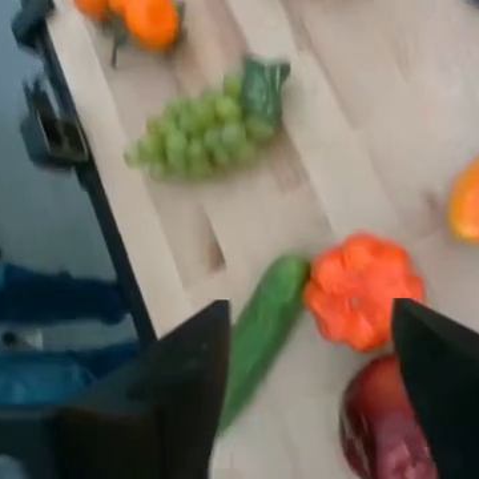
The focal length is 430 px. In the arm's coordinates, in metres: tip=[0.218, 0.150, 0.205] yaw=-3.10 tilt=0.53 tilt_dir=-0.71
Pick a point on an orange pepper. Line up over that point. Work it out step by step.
Orange pepper: at (363, 274)
Going straight down, the gripper lands at: (395, 270)
Gap right in the image ~ -0.018 m
Gap up in the image ~ -0.002 m
Image right, in the arm's axes = (cos(yaw), sin(yaw)) = (cos(-3.10), sin(-3.10)) = (-0.999, -0.042)
Image up, in the arm's axes = (-sin(yaw), cos(yaw)) = (0.042, -0.999)
Move = gap right * image right + gap up * image up = -0.018 * (-0.999, -0.042) + (-0.002) * (0.042, -0.999) = (0.018, 0.003) m
Goal = tip + move = (0.218, 0.150) + (0.018, 0.003) = (0.236, 0.153) m
Length of the move = sqrt(0.018**2 + 0.003**2) = 0.018 m
Already lined up (within 0.02 m)? 0.018 < 0.02, so yes
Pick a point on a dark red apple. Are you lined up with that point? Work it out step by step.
Dark red apple: at (383, 443)
Going straight down, the gripper lands at: (395, 270)
Gap right in the image ~ -0.001 m
Gap up in the image ~ -0.089 m
Image right, in the arm's axes = (cos(yaw), sin(yaw)) = (cos(-3.10), sin(-3.10)) = (-0.999, -0.042)
Image up, in the arm's axes = (-sin(yaw), cos(yaw)) = (0.042, -0.999)
Move = gap right * image right + gap up * image up = -0.001 * (-0.999, -0.042) + (-0.089) * (0.042, -0.999) = (-0.003, 0.089) m
Goal = tip + move = (0.218, 0.150) + (-0.003, 0.089) = (0.215, 0.239) m
Length of the move = sqrt((-0.003)**2 + 0.089**2) = 0.089 m
Lined up (within 0.02 m)? 0.089 >= 0.02, so no
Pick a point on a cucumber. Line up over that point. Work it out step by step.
Cucumber: at (269, 317)
Going straight down, the gripper lands at: (395, 270)
Gap right in the image ~ -0.090 m
Gap up in the image ~ -0.036 m
Image right, in the arm's axes = (cos(yaw), sin(yaw)) = (cos(-3.10), sin(-3.10)) = (-0.999, -0.042)
Image up, in the arm's axes = (-sin(yaw), cos(yaw)) = (0.042, -0.999)
Move = gap right * image right + gap up * image up = -0.090 * (-0.999, -0.042) + (-0.036) * (0.042, -0.999) = (0.088, 0.040) m
Goal = tip + move = (0.218, 0.150) + (0.088, 0.040) = (0.306, 0.190) m
Length of the move = sqrt(0.088**2 + 0.040**2) = 0.097 m
Already lined up (within 0.02 m)? 0.097 >= 0.02, so no
